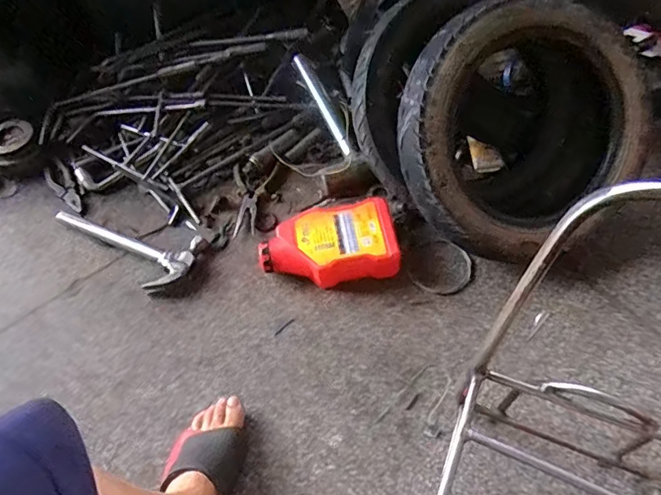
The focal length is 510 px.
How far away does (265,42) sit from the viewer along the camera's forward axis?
104.3 centimetres

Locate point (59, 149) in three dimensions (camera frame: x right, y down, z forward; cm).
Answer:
(-54.4, -19.7, 101.7)

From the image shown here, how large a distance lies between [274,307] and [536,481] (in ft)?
1.41

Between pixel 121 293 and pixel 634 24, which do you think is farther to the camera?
pixel 634 24

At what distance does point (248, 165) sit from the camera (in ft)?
3.08

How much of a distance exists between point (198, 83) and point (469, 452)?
82.5 cm

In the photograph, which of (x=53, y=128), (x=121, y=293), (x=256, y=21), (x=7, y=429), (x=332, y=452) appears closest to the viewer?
(x=7, y=429)

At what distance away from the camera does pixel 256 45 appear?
106.1 centimetres

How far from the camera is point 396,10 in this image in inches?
29.87

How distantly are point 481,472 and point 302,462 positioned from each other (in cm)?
22.8

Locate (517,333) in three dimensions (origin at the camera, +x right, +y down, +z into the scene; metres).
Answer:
(0.274, 0.126, 0.740)

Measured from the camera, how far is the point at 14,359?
2.600 feet

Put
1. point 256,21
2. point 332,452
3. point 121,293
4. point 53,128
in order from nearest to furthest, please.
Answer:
point 332,452, point 121,293, point 53,128, point 256,21

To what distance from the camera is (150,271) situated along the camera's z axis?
84.1 cm

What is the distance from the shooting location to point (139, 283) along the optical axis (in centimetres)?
82.7

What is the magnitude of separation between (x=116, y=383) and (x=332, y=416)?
0.33m

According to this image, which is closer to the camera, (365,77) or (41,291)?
(365,77)

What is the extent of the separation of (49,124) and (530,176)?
0.92 metres

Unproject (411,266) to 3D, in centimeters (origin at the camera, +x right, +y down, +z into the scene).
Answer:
(13.0, 3.0, 80.8)

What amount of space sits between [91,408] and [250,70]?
705 mm

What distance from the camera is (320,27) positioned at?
1172 mm

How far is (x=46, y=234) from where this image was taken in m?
0.93

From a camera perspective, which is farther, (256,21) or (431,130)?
(256,21)
